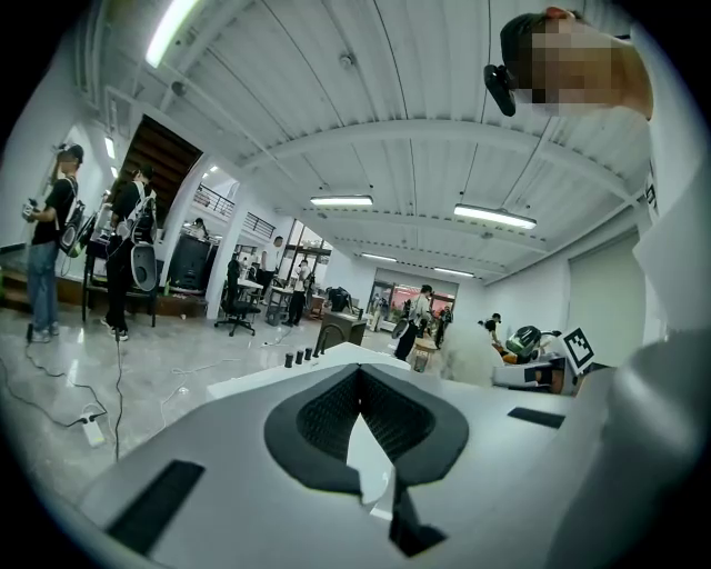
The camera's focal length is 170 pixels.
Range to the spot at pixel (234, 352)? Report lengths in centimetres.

176.4

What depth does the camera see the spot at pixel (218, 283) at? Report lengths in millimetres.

2437

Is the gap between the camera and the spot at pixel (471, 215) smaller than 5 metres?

Yes

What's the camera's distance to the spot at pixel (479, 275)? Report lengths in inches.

178.3

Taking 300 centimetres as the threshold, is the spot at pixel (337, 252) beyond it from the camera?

Yes

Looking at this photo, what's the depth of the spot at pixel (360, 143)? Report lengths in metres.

1.730

